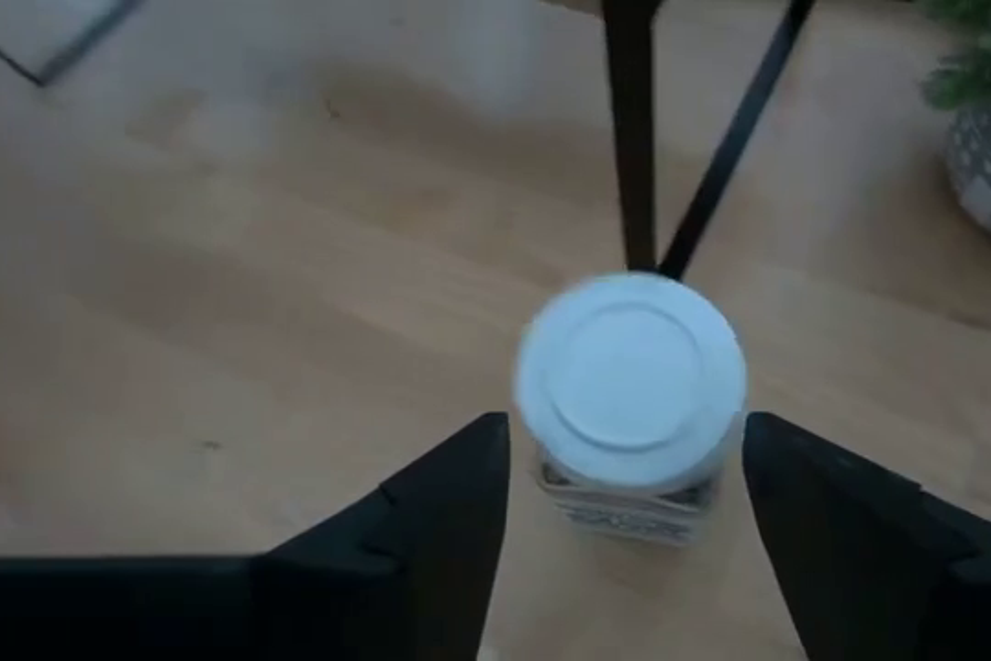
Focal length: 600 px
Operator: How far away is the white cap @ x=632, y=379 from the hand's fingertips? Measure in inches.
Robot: approx. 0.4 inches
